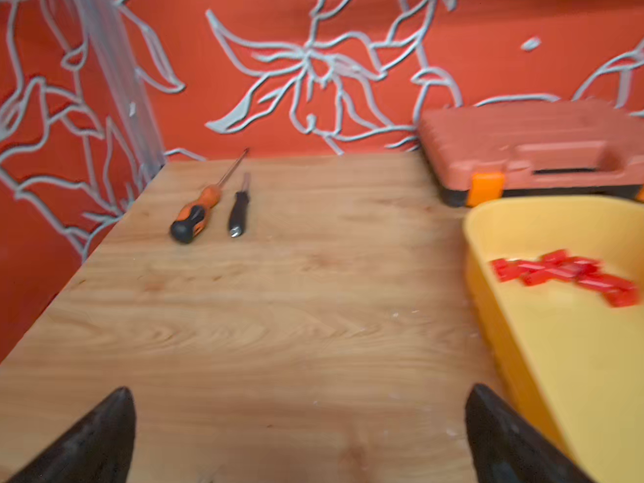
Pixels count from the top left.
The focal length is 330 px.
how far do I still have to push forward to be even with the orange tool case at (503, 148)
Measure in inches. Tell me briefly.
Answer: 12.9 in forward.
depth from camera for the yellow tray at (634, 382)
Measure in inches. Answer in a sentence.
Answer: It's about 9.2 in away.
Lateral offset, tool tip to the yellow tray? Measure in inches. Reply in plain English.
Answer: 9.5 in to the right to line up with the yellow tray.
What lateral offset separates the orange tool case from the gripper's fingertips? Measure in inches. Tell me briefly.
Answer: About 9.9 in to the right, I think.
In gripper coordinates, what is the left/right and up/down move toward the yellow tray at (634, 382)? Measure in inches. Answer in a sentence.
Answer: Aligning the claw with the yellow tray at (634, 382) in the tool frame takes 9.5 in to the right and 4.6 in down.
